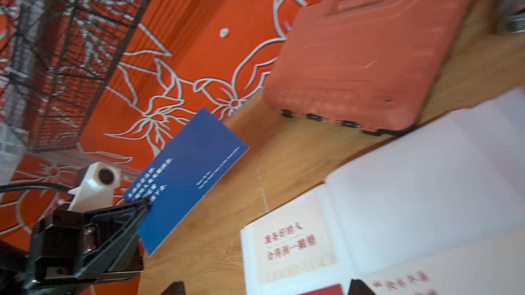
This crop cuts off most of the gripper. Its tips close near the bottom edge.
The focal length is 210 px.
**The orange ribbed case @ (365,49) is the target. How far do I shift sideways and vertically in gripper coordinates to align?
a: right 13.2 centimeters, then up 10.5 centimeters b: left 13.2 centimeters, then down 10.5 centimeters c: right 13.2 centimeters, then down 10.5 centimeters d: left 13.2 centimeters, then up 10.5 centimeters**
a

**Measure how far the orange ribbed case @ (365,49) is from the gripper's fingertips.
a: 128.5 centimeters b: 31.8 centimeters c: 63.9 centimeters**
b

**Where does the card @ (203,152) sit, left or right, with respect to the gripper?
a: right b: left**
b

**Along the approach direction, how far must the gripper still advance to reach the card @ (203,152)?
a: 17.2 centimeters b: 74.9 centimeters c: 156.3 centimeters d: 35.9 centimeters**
a

